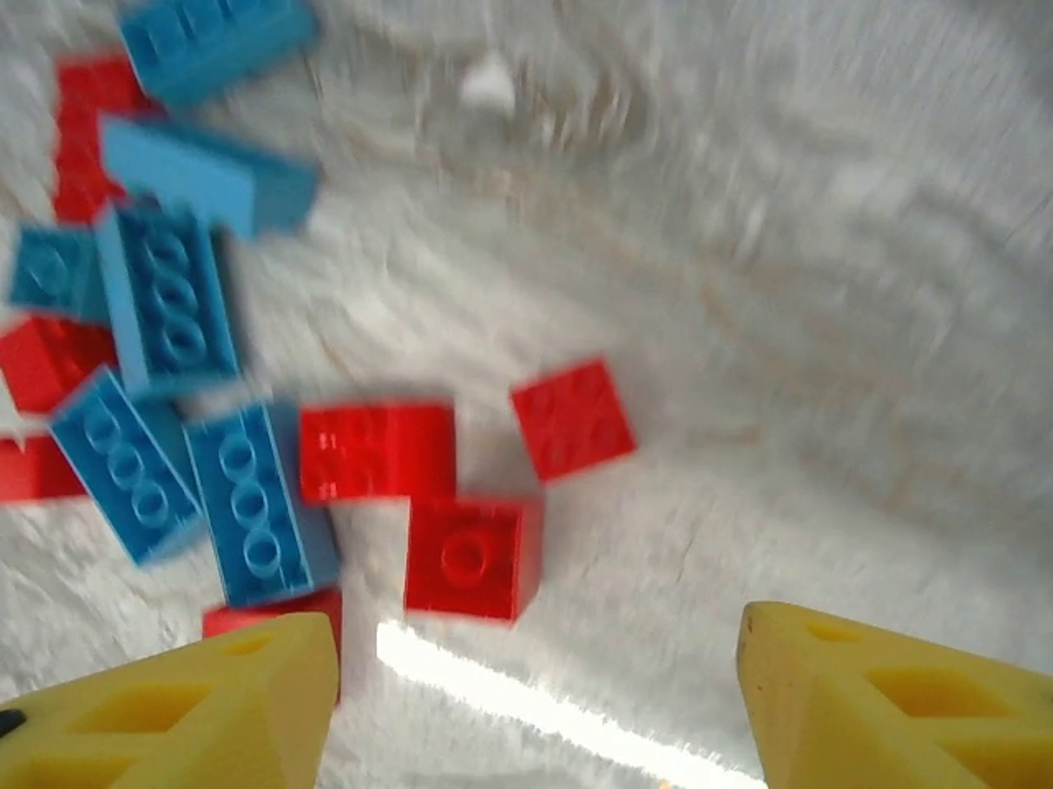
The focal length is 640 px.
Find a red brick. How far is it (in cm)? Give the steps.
Pixel: (469, 561)
Opposite edges: (470, 616), (477, 496)
Size in pixels = sqrt((477 - 470)^2 + (616 - 496)^2) = 120 px
Physical size ≈ 3.2 cm
Depth = focal length * physical size / size in pixels = 640 * 3.2 / 120 = 17.1 cm
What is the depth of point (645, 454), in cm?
20.8
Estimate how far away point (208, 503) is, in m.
0.208
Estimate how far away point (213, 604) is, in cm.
23.3
